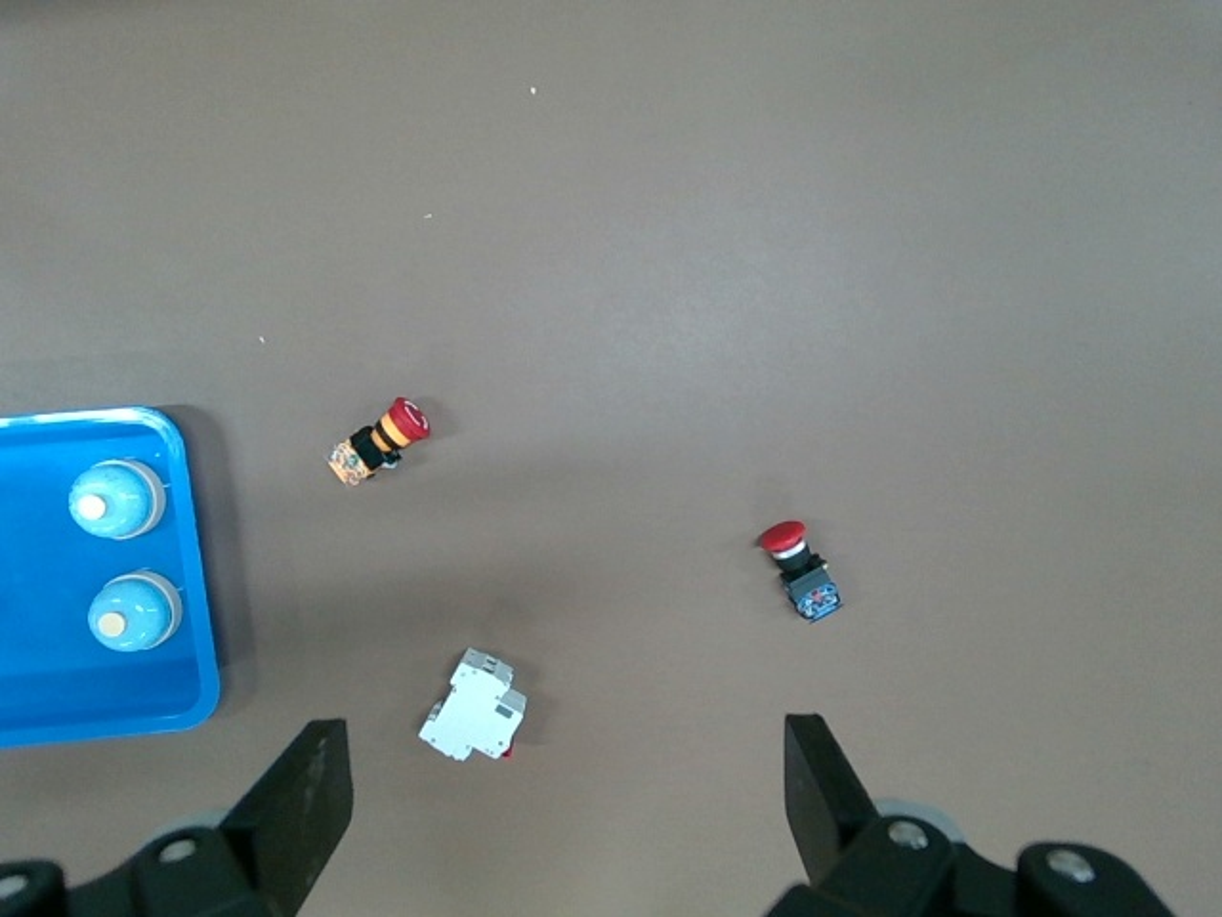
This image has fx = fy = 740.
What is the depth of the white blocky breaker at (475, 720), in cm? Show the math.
Actual size ≈ 8.5 cm
Opposite edges: (455, 759), (506, 665)
Size in the image = √((506 - 455)² + (759 - 665)²) = 107 px
Depth = focal length · actual size / size in the image = 740 · 8.5 / 107 = 58.8 cm
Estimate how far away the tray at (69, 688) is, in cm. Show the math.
Actual size ≈ 26.3 cm
Opposite edges: (84, 411), (111, 736)
Size in the image = √((111 - 84)² + (736 - 411)²) = 326 px
Depth = focal length · actual size / size in the image = 740 · 26.3 / 326 = 59.7 cm
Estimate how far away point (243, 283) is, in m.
0.589
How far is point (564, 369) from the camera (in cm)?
60.2
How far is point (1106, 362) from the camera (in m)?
0.611
